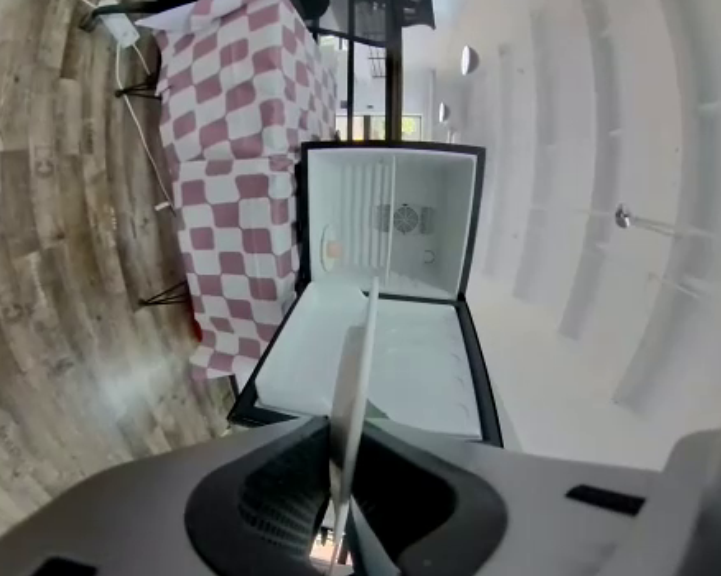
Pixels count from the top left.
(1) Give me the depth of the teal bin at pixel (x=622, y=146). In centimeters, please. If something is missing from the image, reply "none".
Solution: none
(2) Where in the image can you see a fridge? If something is missing from the image, reply "none".
Solution: (x=392, y=219)
(3) Please tell me the depth of the point at (x=305, y=369) as seen from the camera. In centimeters, please.
Solution: 43.9 cm
